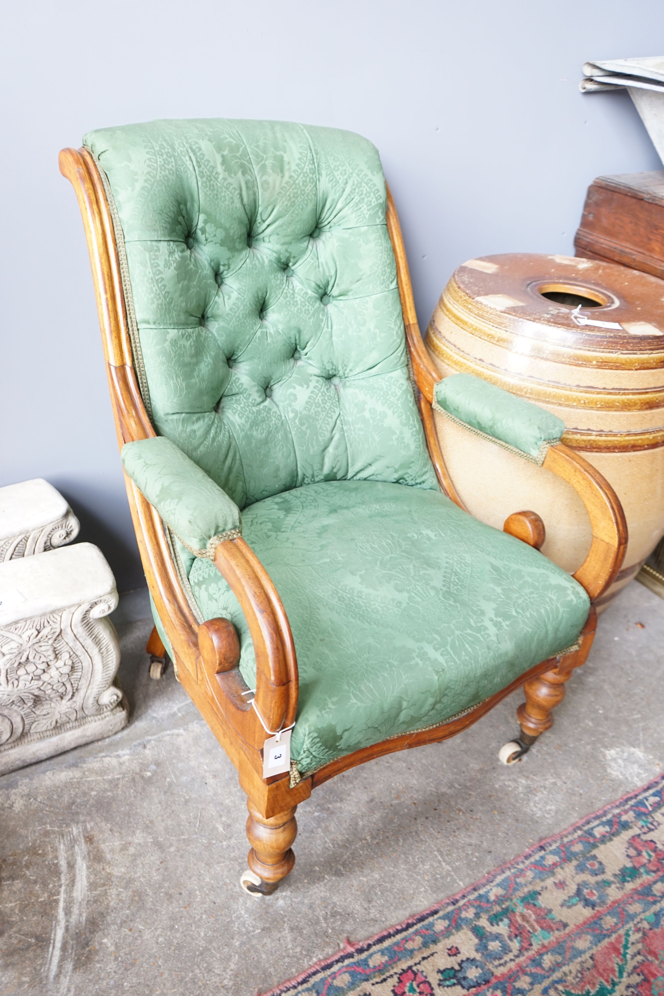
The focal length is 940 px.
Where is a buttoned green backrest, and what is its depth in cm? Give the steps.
Location: (266, 302)
Edges: (191, 122), (340, 478)
Apparent span = sqrt((340 - 191)^2 + (478 - 122)^2) = 386 px
Real span: about 69.6 cm
Depth = focal length * real span / apparent span = 940 * 69.6 / 386 = 169.5 cm
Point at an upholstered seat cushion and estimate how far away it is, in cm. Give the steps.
Location: (395, 609)
Edges: (192, 589), (580, 627)
Apparent span = sqrt((580 - 192)^2 + (627 - 589)^2) = 390 px
Real span: about 62.0 cm
Depth = focal length * real span / apparent span = 940 * 62.0 / 390 = 149.4 cm
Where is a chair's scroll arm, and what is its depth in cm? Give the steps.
Location: (264, 633)
Edges: (238, 539), (288, 726)
Apparent span = sqrt((288 - 238)^2 + (726 - 539)^2) = 194 px
Real span: about 25.9 cm
Depth = focal length * real span / apparent span = 940 * 25.9 / 194 = 125.5 cm
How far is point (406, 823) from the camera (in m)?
1.726
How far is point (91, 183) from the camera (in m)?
1.515
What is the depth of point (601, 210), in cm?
225.6
